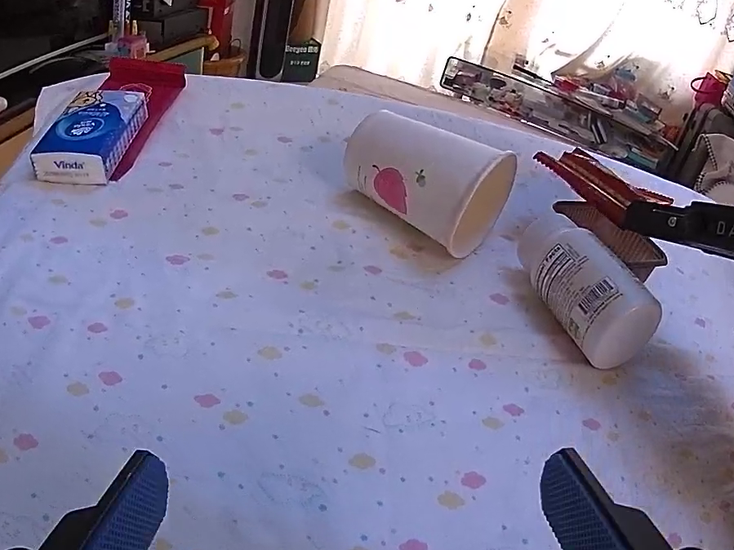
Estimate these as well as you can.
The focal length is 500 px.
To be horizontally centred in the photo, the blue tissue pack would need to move right.
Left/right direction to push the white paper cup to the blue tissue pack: left.
